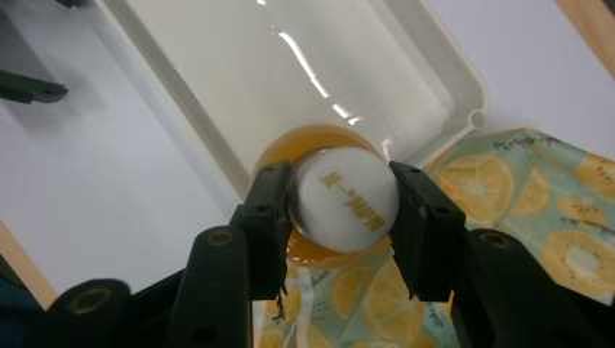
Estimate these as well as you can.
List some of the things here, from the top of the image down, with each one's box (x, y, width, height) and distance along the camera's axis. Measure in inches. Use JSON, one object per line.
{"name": "white plastic tray", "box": [100, 0, 387, 196], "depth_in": 10.2}
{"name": "orange patterned cloth", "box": [254, 129, 361, 219], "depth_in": 9.0}

